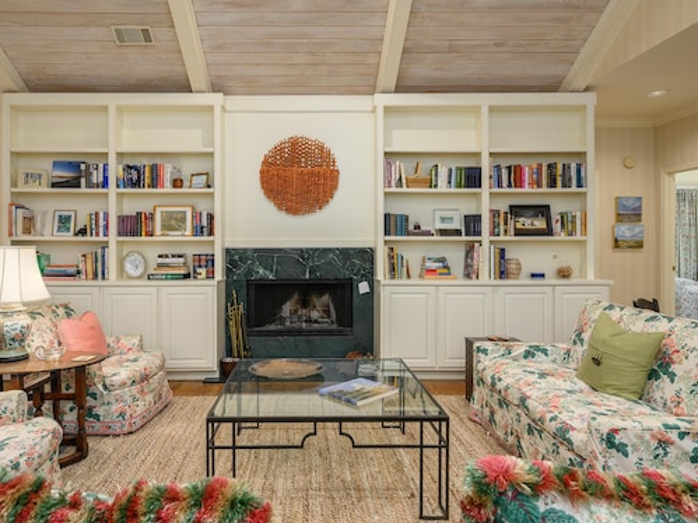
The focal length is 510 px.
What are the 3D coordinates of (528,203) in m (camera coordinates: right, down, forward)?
(1.68, -0.55, 5.00)

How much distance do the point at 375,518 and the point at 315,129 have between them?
11.3 feet

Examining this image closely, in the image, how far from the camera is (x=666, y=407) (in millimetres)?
2520

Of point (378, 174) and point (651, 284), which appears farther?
point (651, 284)

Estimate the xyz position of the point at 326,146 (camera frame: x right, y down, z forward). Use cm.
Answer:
(-22, -108, 478)

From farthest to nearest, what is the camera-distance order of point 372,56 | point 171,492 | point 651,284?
point 651,284 > point 372,56 > point 171,492

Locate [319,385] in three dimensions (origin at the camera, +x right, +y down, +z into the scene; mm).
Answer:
(-165, 673, 2819)

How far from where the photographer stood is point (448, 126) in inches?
194

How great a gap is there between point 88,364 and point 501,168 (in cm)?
371

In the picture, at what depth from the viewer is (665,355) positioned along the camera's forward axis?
2.64 meters

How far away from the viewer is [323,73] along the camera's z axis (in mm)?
4465

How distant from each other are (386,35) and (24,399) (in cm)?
350

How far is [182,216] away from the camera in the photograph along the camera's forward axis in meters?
4.61

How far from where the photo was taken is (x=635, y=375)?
264cm

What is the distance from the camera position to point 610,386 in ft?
8.87

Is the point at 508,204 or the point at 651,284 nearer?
the point at 508,204

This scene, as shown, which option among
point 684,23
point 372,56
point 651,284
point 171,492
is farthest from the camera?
point 651,284

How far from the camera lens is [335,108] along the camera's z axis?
4.72 metres

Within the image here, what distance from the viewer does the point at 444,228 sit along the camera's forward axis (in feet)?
16.0

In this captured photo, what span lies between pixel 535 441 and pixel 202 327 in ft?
9.31

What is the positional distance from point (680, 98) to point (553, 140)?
134 cm

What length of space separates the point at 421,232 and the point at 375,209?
1.56ft

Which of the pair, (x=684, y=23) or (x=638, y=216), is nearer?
(x=684, y=23)
